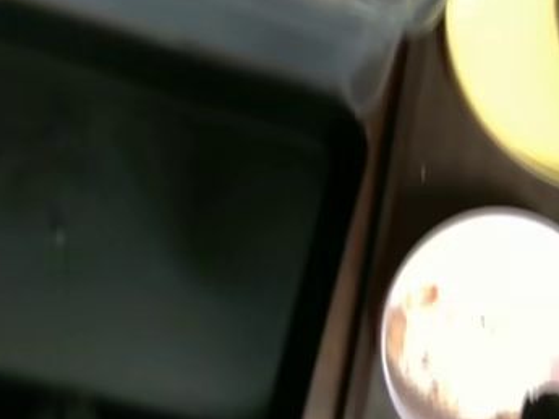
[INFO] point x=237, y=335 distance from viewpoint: 10.6 inches.
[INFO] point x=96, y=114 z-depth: 10.9 inches.
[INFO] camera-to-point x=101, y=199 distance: 10.6 inches.
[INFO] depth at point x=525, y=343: 11.2 inches.
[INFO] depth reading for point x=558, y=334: 11.2 inches.
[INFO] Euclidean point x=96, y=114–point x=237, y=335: 5.3 inches.
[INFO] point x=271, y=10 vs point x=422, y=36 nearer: Point x=271, y=10.
